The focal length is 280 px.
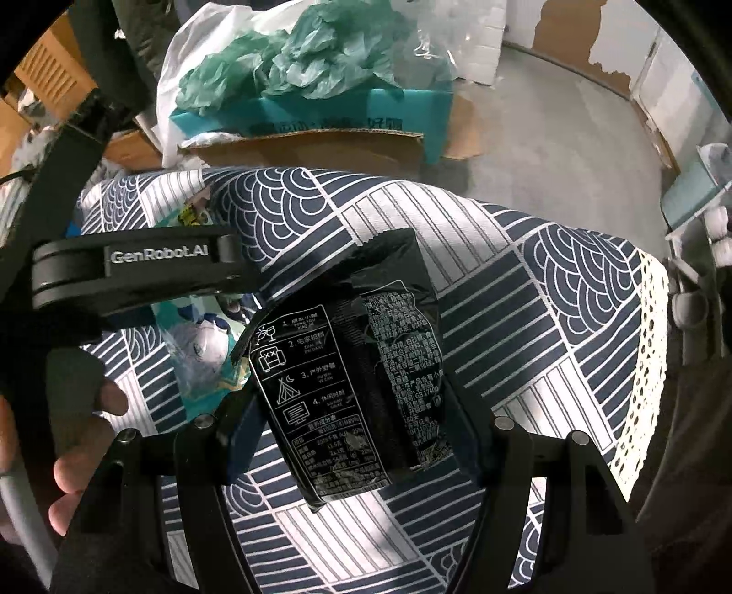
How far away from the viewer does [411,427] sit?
0.097 m

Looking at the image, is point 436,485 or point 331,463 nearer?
point 331,463

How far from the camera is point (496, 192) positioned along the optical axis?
572mm

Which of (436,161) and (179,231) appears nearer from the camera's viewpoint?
(179,231)

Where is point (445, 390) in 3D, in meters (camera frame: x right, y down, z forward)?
(0.034, 0.036, 0.098)

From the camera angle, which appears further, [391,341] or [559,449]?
[391,341]

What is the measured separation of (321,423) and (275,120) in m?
0.310

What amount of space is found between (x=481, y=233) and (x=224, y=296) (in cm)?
15.6

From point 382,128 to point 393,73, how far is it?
0.252ft

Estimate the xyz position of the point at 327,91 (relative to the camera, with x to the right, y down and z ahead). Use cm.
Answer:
(-2.3, -17.7, 19.7)

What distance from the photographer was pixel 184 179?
19.5 centimetres

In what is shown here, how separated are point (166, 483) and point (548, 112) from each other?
118.2cm

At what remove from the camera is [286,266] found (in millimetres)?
174

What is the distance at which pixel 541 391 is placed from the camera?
131mm

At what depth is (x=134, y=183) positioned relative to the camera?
210 millimetres

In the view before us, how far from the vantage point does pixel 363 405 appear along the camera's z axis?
0.097 meters

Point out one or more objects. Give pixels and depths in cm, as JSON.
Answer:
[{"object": "black snack packet", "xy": [357, 387], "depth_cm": 9.8}]

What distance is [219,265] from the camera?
0.107 metres
